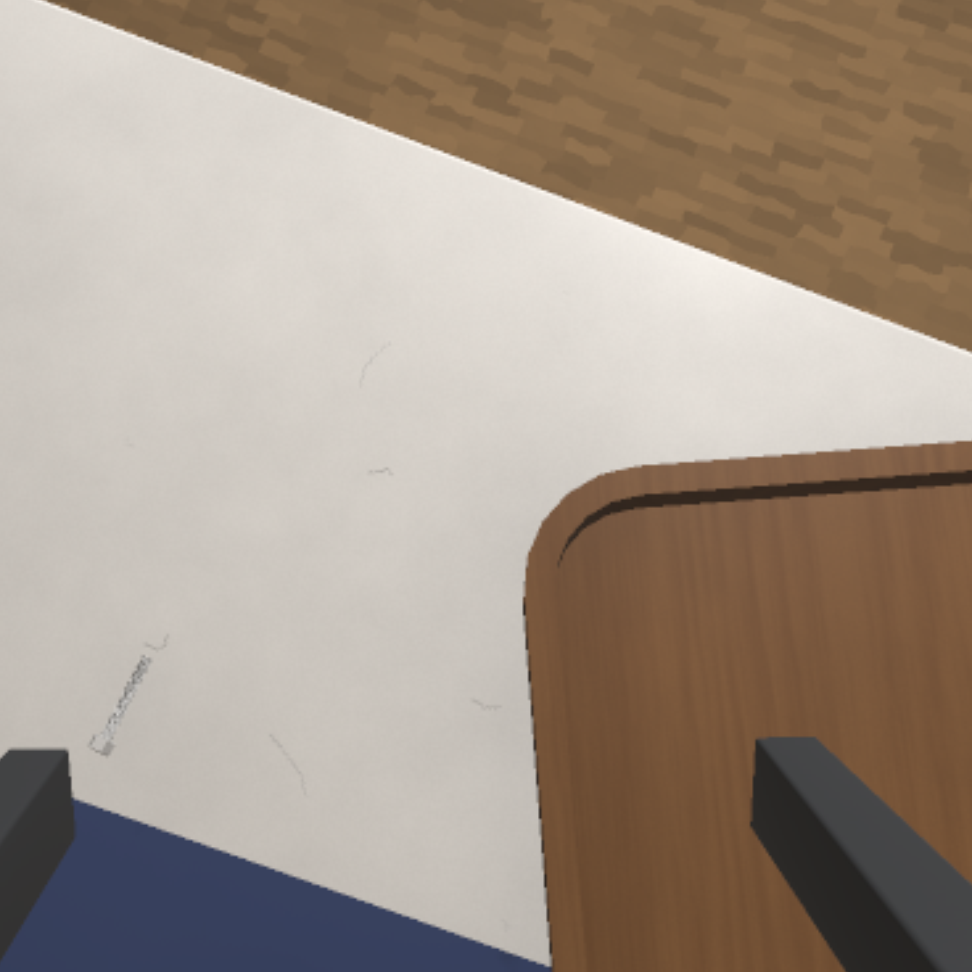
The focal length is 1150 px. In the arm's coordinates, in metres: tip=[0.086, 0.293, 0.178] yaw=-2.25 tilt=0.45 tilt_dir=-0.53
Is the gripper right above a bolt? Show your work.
Bolt: pixel (120, 711)
Going straight down, the gripper lands at: (460, 800)
Error right in the picture: about -0.074 m
Error up in the picture: about 0.020 m
Picture right, in the arm's axes = (cos(yaw), sin(yaw)) = (cos(-2.25), sin(-2.25)) = (-0.628, -0.778)
Picture up, in the arm's axes = (-sin(yaw), cos(yaw)) = (0.778, -0.628)
Move = error right * picture right + error up * picture up = -0.074 * (-0.628, -0.778) + 0.020 * (0.778, -0.628) = (0.062, 0.045) m
Target = tip + move = (0.086, 0.293) + (0.062, 0.045) = (0.148, 0.338) m
Distance to move = sqrt(0.062^2 + 0.045^2) = 0.077 m
Lined up (within 0.02 m)? 0.077 >= 0.02, so no
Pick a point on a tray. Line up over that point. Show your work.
Tray: pixel (949, 688)
Going straight down, the gripper lands at: (460, 800)
Error right in the picture: about 0.102 m
Error up in the picture: about 0.020 m
Picture right, in the arm's axes = (cos(yaw), sin(yaw)) = (cos(-2.25), sin(-2.25)) = (-0.628, -0.778)
Picture up, in the arm's axes = (-sin(yaw), cos(yaw)) = (0.778, -0.628)
Move = error right * picture right + error up * picture up = 0.102 * (-0.628, -0.778) + 0.020 * (0.778, -0.628) = (-0.048, -0.092) m
Target = tip + move = (0.086, 0.293) + (-0.048, -0.092) = (0.038, 0.201) m
Distance to move = sqrt((-0.048)^2 + (-0.092)^2) = 0.104 m
Lined up before the move (within 0.02 m)? 0.104 >= 0.02, so no
